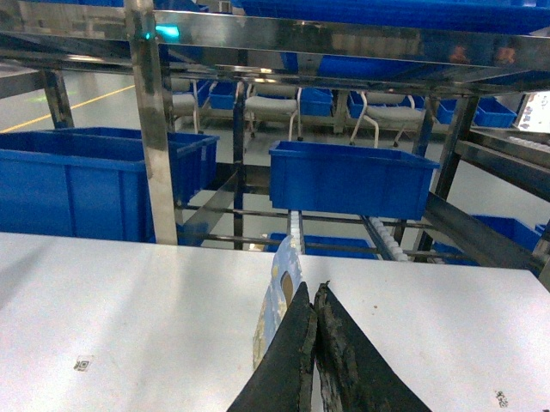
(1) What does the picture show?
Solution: A dark gripper points over a white surface towards an upright object with blue and tan on it, with metal racks and blue bins behind.
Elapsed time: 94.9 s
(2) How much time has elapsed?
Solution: 94.9 s
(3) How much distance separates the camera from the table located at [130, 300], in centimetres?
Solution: 47.1
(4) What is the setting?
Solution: A white tabletop near industrial racks
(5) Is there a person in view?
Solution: No, nobody is in view.
